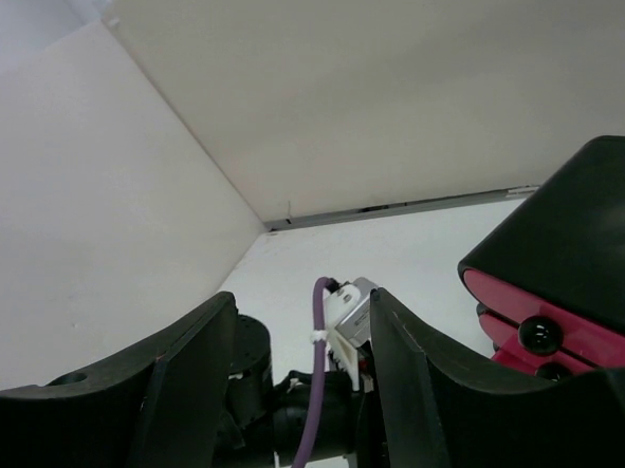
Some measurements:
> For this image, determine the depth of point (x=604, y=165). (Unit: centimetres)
around 36.2 cm
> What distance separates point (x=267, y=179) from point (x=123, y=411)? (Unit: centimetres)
around 92.5 cm
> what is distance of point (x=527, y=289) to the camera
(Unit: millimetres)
around 307 mm
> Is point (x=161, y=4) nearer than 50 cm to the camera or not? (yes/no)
no
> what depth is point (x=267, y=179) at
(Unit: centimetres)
around 97.2 cm
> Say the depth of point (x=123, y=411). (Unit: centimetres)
around 6.3 cm
